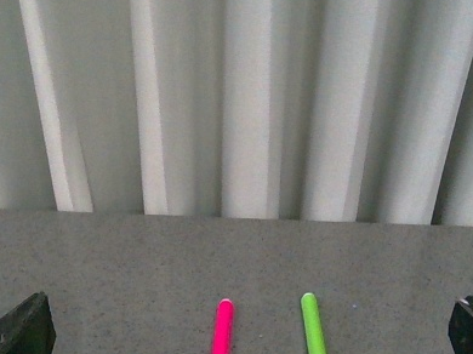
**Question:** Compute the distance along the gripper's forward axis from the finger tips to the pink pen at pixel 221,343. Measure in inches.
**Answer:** 9

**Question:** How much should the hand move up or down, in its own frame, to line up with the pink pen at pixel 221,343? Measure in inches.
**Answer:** down 10

